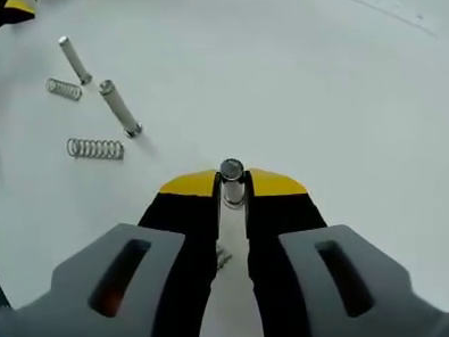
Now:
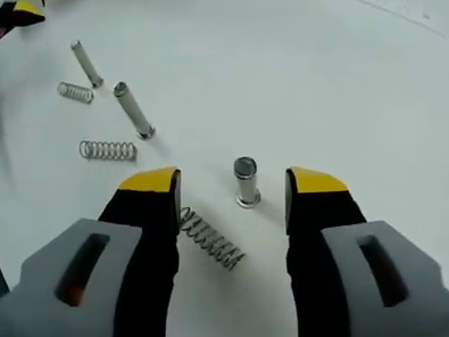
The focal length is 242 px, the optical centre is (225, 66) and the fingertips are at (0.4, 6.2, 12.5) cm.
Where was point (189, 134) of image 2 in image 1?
[177, 133]
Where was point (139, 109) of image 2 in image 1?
[125, 108]
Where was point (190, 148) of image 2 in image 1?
[177, 147]
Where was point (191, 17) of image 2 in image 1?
[182, 13]
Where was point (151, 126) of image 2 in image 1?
[138, 124]
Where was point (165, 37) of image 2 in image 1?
[155, 32]
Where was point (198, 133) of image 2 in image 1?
[186, 132]
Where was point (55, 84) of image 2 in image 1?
[43, 81]
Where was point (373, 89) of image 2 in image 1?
[365, 89]
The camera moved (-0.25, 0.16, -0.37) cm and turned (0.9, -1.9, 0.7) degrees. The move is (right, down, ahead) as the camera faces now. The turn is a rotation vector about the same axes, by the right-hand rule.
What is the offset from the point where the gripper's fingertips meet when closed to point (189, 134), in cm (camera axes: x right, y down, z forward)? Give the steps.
Same point in image 1: (177, 133)
Lens distortion: small
Corrected for the turn = (177, 133) rotated by (-0.9, 1.9, -0.7) degrees = (186, 137)
Shift in x = 186 - 189 = -3 px, too small to triangulate
Depth by eye ≈ 19.0 cm
Right of the camera ≈ -2.9 cm
Down from the camera ≈ 5.6 cm
From the fingertips = (right, down, depth) - fingertips = (-2.9, 5.6, 19.0) - (0.4, 6.2, 12.5) = (-3.3, -0.6, 6.5) cm
Would the fingertips close on that exact spot? no
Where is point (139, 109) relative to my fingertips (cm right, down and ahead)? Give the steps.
Same point in image 1: (125, 108)
Lens distortion: small
Corrected for the turn = (125, 108) rotated by (-0.9, 1.9, -0.7) degrees = (135, 113)
Shift in x = 135 - 139 = -4 px, too small to triangulate
Depth by eye ≈ 17.4 cm
Right of the camera ≈ -6.6 cm
Down from the camera ≈ 3.3 cm
From the fingertips = (right, down, depth) - fingertips = (-6.6, 3.3, 17.4) - (0.4, 6.2, 12.5) = (-7.0, -2.9, 4.9) cm
Would the fingertips close on that exact spot? no
